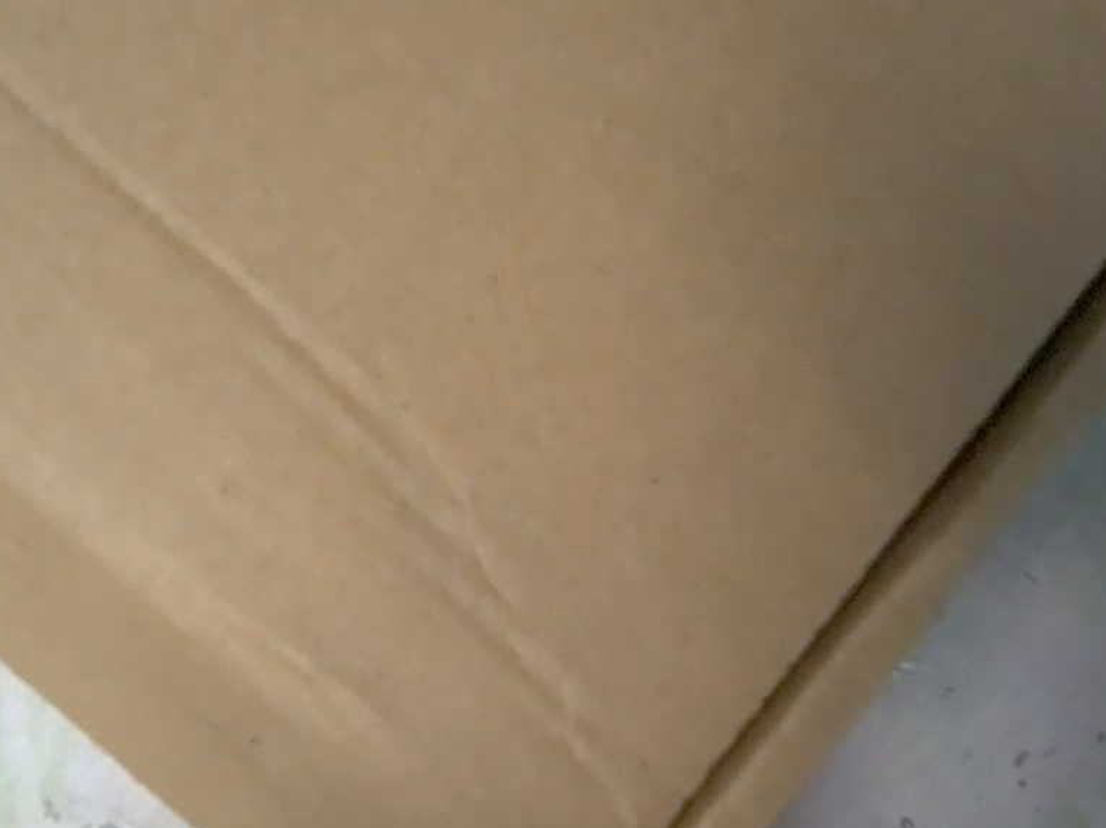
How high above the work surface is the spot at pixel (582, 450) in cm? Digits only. 4.3
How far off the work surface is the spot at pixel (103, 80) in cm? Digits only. 4.4
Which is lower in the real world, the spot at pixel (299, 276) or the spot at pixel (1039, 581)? spot at pixel (1039, 581)
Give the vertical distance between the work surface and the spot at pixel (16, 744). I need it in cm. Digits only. 0.0
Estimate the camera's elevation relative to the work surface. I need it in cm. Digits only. 13.7
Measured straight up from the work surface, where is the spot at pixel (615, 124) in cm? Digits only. 4.4
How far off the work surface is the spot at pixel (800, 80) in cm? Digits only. 4.3
